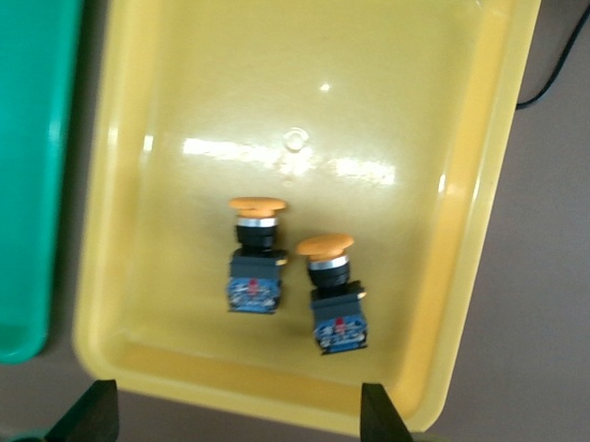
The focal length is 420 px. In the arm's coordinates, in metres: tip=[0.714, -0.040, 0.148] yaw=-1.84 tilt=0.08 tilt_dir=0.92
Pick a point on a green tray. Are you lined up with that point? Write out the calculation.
Green tray: pixel (0, 40)
Where the gripper would land: (267, 314)
Error right in the picture ≈ -0.195 m
Error up in the picture ≈ 0.199 m
Picture right, in the arm's axes = (cos(yaw), sin(yaw)) = (cos(-1.84), sin(-1.84)) = (-0.266, -0.964)
Picture up, in the arm's axes = (-sin(yaw), cos(yaw)) = (0.964, -0.266)
Move = error right × picture right + error up × picture up = -0.195 × (-0.266, -0.964) + 0.199 × (0.964, -0.266) = (0.244, 0.135) m
Target = tip + move = (0.714, -0.040) + (0.244, 0.135) = (0.958, 0.095) m
Length of the move = √(0.244² + 0.135²) = 0.279 m
Lined up (within 0.02 m)? 0.279 ≥ 0.02, so no
